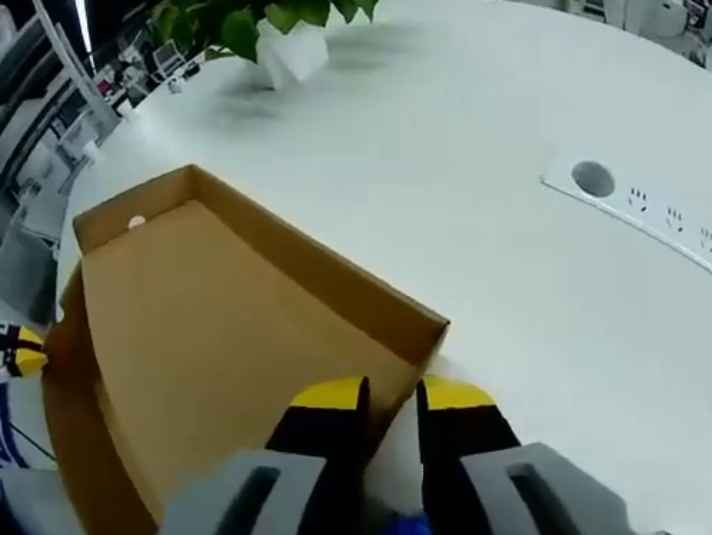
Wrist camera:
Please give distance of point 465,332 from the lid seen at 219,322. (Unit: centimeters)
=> 15.5 centimeters.
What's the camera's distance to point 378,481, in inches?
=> 5.6 inches.
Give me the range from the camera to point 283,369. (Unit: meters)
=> 0.160 meters.
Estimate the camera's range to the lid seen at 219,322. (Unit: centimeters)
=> 18.1 centimeters.
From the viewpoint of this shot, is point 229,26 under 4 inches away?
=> Nope.
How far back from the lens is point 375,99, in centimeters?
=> 31.7 centimeters.
